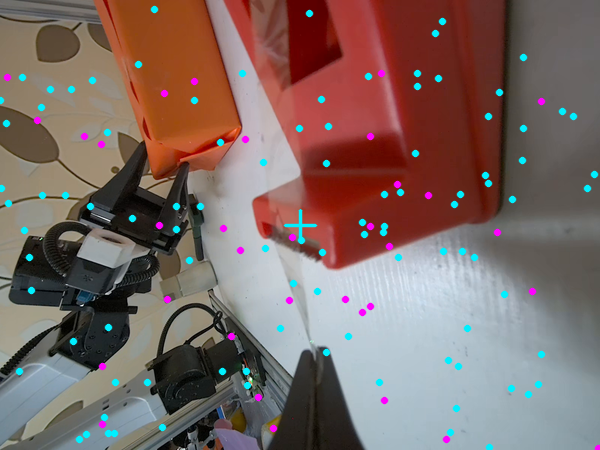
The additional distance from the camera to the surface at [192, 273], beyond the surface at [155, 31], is 15.8in.
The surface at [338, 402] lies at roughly 2.7in from the camera.
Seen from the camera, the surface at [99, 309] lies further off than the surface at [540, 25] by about 11.1in.
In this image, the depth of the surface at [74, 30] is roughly 25.1in.
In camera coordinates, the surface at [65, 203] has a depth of 24.9in.
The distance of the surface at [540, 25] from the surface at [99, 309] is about 17.8in.
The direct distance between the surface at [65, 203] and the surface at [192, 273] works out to 13.5in.
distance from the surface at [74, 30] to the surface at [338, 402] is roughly 36.9in
